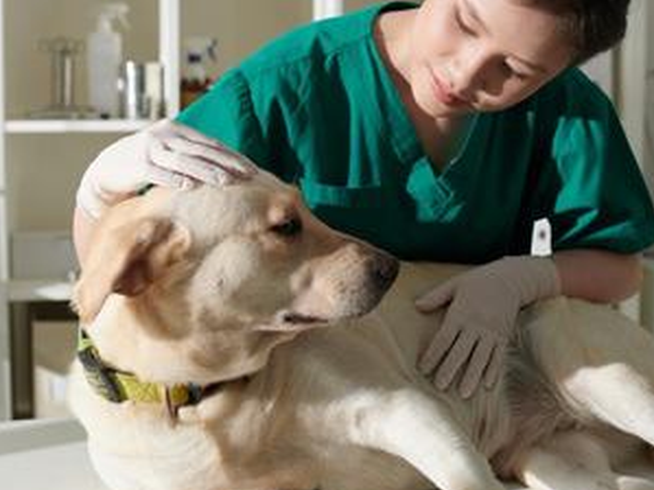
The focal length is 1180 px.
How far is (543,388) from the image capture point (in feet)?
3.91

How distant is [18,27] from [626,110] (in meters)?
1.52

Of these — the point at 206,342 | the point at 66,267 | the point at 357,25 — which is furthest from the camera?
the point at 66,267

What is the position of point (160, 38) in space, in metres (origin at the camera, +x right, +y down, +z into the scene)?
(-0.40, -0.50, 2.89)

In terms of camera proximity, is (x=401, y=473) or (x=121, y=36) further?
(x=121, y=36)

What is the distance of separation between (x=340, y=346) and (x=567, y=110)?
1.40 ft

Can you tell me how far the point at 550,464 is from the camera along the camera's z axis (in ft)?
3.54

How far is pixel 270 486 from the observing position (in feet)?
3.26

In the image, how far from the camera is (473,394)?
115 cm

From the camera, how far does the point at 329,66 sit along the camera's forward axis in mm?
1268

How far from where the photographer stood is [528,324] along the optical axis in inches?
47.4

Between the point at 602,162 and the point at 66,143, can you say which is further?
the point at 66,143

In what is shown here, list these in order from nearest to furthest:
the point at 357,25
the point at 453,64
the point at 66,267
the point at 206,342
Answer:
the point at 206,342, the point at 453,64, the point at 357,25, the point at 66,267

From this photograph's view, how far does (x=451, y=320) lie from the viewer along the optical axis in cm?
116

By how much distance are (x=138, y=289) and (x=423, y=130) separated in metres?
0.45

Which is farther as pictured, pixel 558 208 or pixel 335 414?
pixel 558 208

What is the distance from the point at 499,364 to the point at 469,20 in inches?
13.3

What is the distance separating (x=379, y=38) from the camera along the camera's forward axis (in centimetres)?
128

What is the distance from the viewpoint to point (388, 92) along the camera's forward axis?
1234 millimetres

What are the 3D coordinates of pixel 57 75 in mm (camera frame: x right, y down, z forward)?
(-652, -414, 2957)

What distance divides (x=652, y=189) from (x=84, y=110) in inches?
62.5

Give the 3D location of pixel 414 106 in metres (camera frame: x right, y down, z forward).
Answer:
(0.09, -0.15, 1.24)

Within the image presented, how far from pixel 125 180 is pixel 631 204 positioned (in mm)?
572
